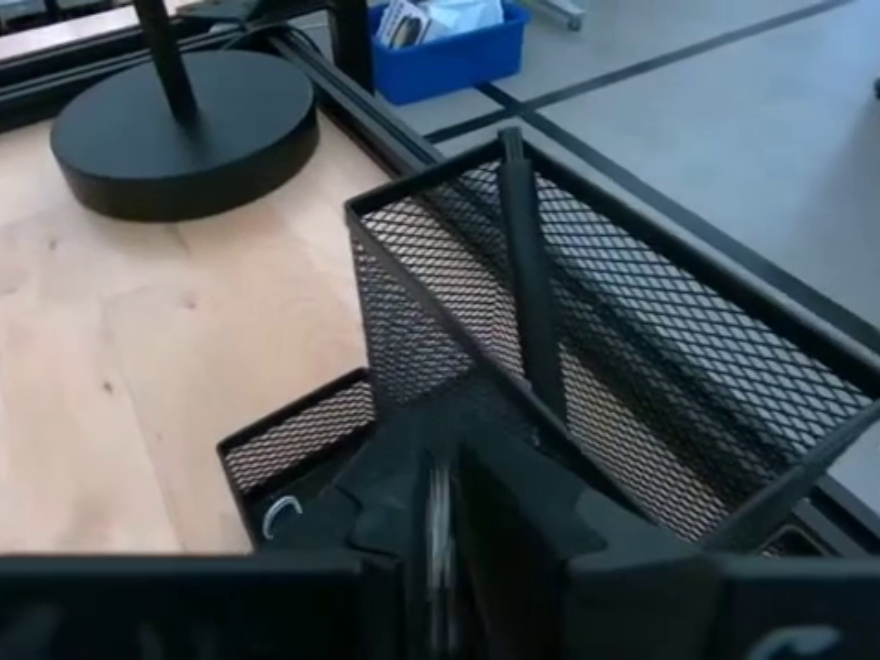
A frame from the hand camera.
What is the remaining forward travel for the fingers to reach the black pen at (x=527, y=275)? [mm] Estimated 47 millimeters.
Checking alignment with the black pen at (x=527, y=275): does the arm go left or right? Right, I think.
